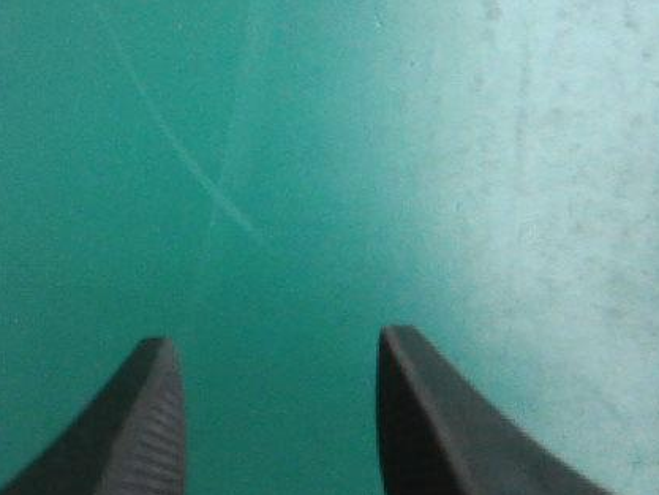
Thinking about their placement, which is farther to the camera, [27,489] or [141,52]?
[141,52]

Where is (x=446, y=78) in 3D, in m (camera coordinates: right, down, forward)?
(0.033, -0.048, 0.220)

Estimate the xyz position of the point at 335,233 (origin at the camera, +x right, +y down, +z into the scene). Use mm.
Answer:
(2, -4, 222)

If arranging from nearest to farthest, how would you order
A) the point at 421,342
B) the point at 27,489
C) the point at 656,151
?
1. the point at 27,489
2. the point at 421,342
3. the point at 656,151

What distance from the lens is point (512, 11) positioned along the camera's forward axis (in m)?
0.22

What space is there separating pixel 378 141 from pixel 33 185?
0.10m

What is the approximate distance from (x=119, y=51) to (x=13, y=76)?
0.03m

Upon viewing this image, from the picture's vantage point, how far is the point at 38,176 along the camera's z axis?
230mm

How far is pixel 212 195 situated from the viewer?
225mm

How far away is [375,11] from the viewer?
22.2 centimetres

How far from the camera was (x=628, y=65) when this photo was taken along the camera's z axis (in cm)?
21.6

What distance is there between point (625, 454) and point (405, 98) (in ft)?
0.36

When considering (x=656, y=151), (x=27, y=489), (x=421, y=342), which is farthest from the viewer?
(x=656, y=151)

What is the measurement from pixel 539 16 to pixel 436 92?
0.03m

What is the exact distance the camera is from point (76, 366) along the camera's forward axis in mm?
228

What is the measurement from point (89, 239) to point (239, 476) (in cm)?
8.0

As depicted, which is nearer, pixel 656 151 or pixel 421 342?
pixel 421 342

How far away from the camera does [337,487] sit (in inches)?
8.70

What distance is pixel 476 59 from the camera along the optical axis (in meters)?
0.22

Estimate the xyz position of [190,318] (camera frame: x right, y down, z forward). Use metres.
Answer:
(-0.040, 0.021, 0.225)

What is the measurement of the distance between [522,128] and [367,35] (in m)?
0.05

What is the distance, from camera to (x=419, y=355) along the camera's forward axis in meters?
0.11

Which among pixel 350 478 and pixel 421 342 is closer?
pixel 421 342
